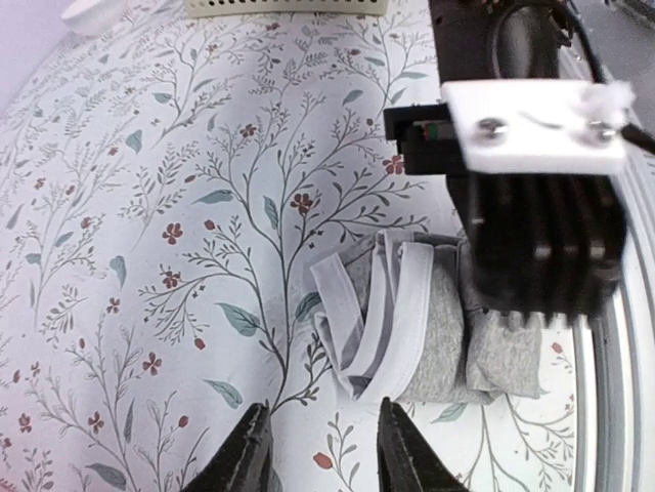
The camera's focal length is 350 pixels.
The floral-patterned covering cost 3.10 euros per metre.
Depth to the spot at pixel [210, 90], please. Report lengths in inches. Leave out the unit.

12.1

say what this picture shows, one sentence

A folded grey cloth item with paler bands lies on a white floral-patterned surface, with black robot gripper parts at the bottom and on the right.

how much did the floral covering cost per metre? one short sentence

It cost 3.10 euros per metre.

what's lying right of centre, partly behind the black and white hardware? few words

folded grey fabric with paler bands

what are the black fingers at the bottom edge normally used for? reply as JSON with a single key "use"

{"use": "gripping and picking up objects"}

